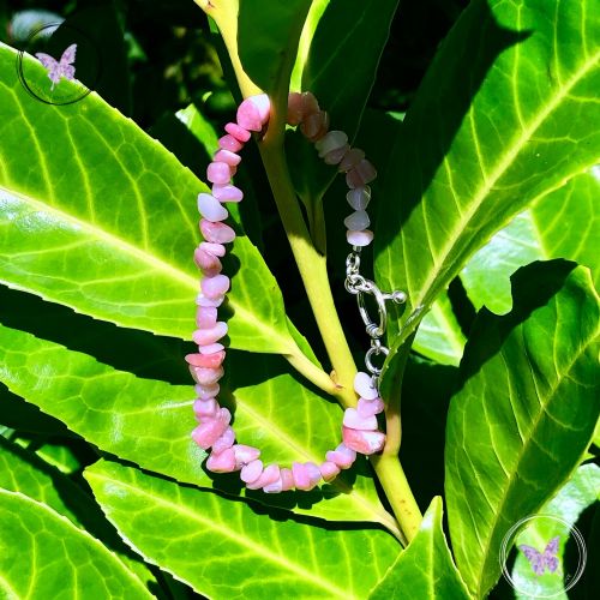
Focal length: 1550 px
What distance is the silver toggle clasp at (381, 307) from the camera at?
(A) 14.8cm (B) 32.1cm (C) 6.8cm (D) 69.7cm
(B) 32.1cm
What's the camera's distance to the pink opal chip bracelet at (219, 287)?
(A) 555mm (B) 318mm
(B) 318mm
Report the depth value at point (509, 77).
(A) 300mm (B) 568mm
(A) 300mm
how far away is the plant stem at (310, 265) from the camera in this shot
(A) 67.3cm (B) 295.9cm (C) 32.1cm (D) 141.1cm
(C) 32.1cm
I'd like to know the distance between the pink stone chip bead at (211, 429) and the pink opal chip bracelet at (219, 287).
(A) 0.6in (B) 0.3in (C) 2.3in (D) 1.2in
(D) 1.2in
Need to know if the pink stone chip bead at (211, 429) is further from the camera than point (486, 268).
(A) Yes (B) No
(B) No
